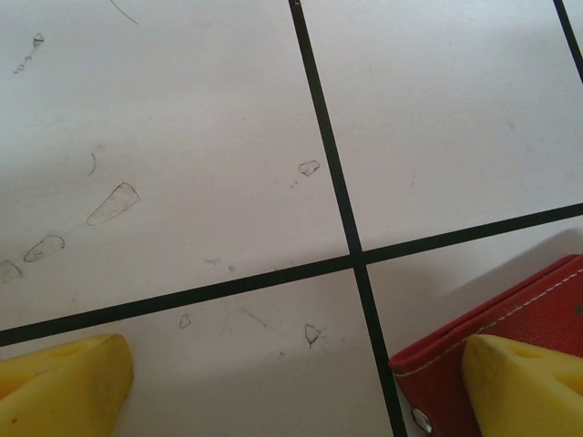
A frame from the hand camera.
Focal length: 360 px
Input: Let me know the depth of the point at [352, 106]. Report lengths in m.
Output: 0.115
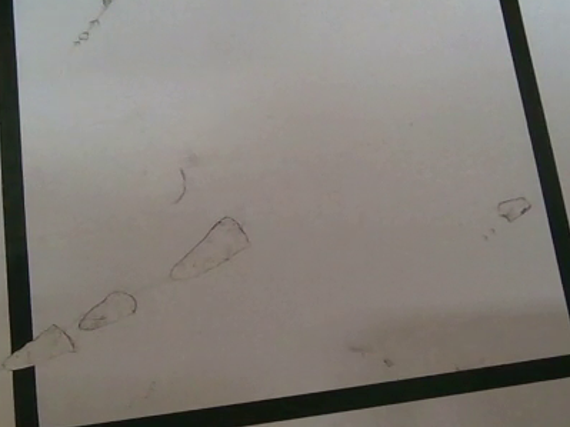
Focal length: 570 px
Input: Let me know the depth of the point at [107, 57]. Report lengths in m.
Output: 0.112
